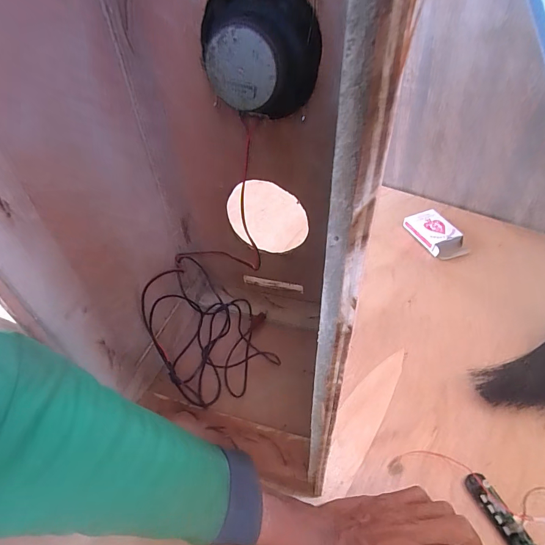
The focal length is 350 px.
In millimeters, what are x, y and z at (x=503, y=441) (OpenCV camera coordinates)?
(270, 198, 403)

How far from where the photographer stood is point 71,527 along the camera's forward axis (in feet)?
0.776

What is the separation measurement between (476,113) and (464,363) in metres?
0.442

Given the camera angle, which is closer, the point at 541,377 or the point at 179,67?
the point at 179,67

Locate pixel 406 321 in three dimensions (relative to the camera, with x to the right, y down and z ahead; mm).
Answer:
(206, 76, 537)

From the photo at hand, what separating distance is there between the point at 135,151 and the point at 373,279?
1.371 ft

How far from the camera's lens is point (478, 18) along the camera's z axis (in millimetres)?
555

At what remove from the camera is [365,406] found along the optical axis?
1.474 feet

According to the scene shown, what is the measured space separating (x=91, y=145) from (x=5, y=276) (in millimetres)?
138

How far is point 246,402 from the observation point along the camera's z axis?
0.453 metres

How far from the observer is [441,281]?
58.7 centimetres

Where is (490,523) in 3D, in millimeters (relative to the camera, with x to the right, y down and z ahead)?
(221, 256, 349)

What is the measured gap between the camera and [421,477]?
1.261ft

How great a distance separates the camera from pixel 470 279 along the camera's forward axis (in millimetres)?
588

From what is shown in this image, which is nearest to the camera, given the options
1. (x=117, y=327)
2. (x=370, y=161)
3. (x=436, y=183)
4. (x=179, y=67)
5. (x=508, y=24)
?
(x=370, y=161)

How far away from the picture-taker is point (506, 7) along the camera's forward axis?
518 millimetres

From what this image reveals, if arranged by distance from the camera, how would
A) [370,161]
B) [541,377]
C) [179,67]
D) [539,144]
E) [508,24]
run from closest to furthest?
[370,161]
[179,67]
[541,377]
[508,24]
[539,144]

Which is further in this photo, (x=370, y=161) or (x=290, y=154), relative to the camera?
(x=290, y=154)

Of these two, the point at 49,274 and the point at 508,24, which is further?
the point at 508,24

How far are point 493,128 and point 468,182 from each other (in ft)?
0.350

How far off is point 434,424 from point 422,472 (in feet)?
0.200

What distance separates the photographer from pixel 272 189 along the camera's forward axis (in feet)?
2.609

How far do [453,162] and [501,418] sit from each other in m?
0.481
